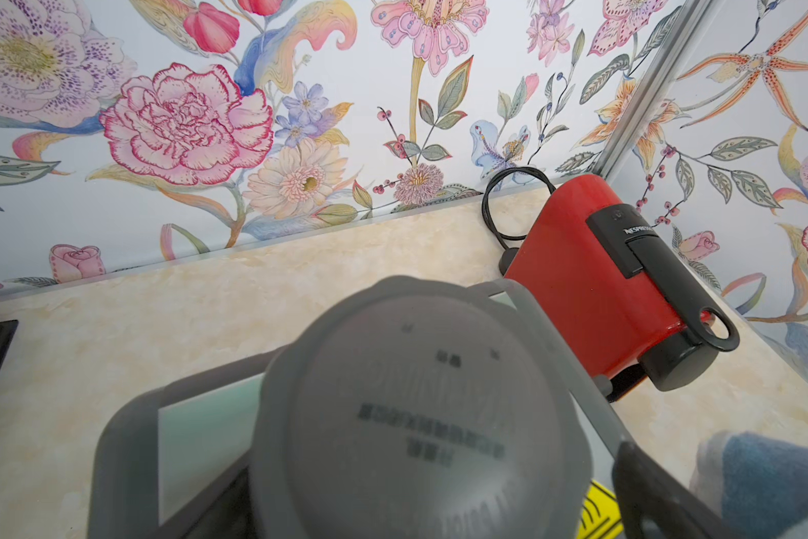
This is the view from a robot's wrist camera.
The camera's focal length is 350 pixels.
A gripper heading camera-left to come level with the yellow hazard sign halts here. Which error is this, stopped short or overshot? Overshot
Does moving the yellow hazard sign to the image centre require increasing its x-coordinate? No
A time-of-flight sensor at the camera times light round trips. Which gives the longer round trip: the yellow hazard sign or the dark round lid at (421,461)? The yellow hazard sign
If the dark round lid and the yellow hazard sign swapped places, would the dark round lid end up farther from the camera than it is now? Yes
